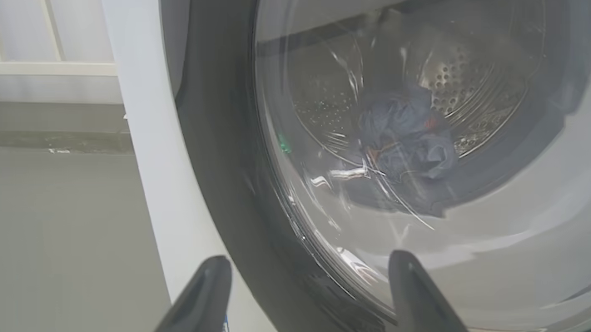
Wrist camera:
- pixel (x=115, y=199) z distance from camera (metres): 1.022
- estimated depth of pixel (x=22, y=314) (metres): 0.699
- pixel (x=97, y=107) minus pixel (x=573, y=7) depth (metres): 0.943
- d(pixel (x=97, y=107), pixel (x=115, y=199)) (metres): 0.415
- range to pixel (x=35, y=134) (metres): 1.200
- range to pixel (x=59, y=132) (metres): 1.192
